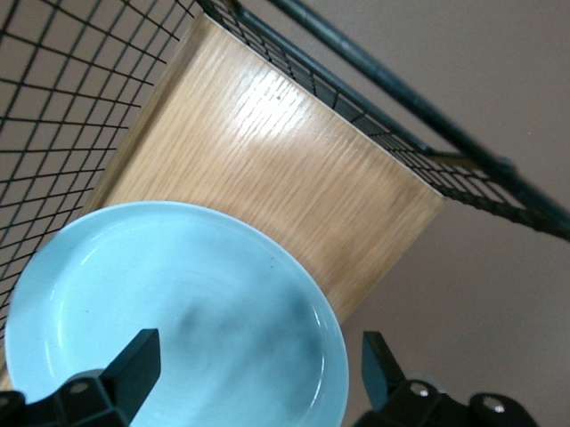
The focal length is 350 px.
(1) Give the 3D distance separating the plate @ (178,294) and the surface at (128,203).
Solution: 5.3 centimetres.
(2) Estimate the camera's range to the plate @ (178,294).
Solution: 17.9 centimetres.
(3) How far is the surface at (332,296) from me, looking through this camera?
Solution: 18.0 centimetres.
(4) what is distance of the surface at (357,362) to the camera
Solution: 36.6 centimetres.
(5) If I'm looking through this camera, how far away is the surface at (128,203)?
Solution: 16.7 centimetres.
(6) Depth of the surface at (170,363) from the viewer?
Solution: 18.7 centimetres.
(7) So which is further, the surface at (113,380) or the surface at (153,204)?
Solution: The surface at (153,204).
